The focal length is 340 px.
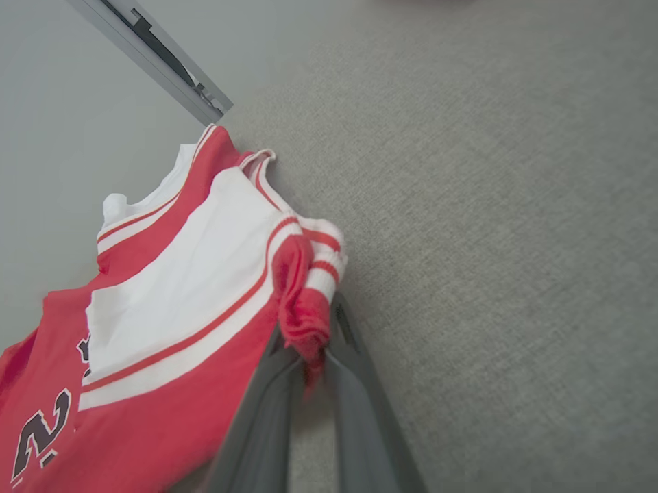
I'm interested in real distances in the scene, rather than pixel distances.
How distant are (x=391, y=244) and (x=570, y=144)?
6.3 centimetres

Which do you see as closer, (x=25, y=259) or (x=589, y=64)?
(x=589, y=64)

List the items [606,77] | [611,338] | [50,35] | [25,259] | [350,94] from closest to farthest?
[611,338], [606,77], [350,94], [50,35], [25,259]

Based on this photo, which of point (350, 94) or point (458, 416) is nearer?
point (458, 416)

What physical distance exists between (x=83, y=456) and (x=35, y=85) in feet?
2.15

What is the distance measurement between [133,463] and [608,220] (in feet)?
0.57

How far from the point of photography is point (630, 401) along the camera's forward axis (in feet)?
0.24

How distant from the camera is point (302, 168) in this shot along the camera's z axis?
0.618 ft

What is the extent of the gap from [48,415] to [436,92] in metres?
0.28

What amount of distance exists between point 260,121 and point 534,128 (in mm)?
203

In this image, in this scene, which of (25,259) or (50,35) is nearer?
(50,35)

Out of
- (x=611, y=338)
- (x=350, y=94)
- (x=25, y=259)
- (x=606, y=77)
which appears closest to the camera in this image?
(x=611, y=338)

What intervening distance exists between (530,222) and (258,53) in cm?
63.8

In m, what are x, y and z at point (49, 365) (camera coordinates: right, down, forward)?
(-0.206, 0.088, 0.232)

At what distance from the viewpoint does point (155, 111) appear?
0.60 meters

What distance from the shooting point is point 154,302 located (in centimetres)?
16.3

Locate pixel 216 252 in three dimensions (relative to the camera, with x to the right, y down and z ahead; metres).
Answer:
(-0.051, 0.003, 0.150)

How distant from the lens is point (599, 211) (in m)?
0.09

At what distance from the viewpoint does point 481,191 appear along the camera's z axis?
0.12 m

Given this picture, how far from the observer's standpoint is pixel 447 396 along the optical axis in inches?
3.68

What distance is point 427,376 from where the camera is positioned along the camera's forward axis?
99mm

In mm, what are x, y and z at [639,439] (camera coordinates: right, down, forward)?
(64, 40, 70)

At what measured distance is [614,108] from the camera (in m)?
0.10
